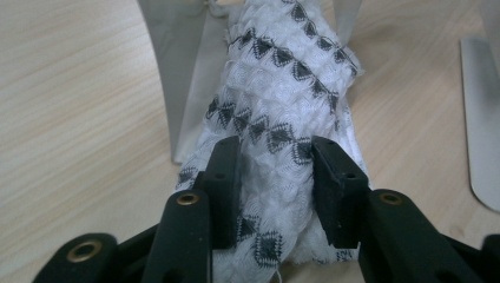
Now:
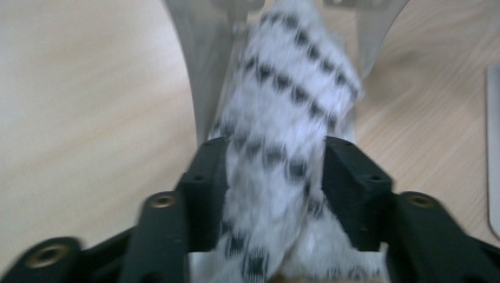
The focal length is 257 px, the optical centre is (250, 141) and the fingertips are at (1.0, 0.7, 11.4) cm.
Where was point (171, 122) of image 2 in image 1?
[138, 103]
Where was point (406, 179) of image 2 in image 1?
[389, 151]
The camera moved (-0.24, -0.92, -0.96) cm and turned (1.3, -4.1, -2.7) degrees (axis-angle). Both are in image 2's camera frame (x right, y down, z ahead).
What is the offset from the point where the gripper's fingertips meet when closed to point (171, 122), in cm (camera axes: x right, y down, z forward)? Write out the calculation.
Same point in image 1: (138, 103)
Lens distortion: small
With the camera's turn undone = (138, 103) rotated by (-1.3, 4.1, 2.7) degrees = (161, 105)
Shift in y = 105 - 122 = -17 px
Pixels from centre = 105 - 141 = -36 px
Depth = (focal length * move down - pixels from centre * move ahead) / shift = (257 * (-0.92) - (-36) * (-0.96)) / (-17) = (-236.44 - 34.56) / (-17) = -271 / (-17) = 15.9 cm
Right of the camera = (x - centre x) * depth / focal length = (171 - 250) * 15.9 / 257 = -4.9 cm
Down from the camera = (y - centre y) * depth / focal length = (122 - 141) * 15.9 / 257 = -1.2 cm
From the fingertips = (right, down, depth) - fingertips = (-4.9, -1.2, 15.9) - (1.0, 0.7, 11.4) = (-5.9, -1.9, 4.5) cm
Would closing now pinch that exact spot? no
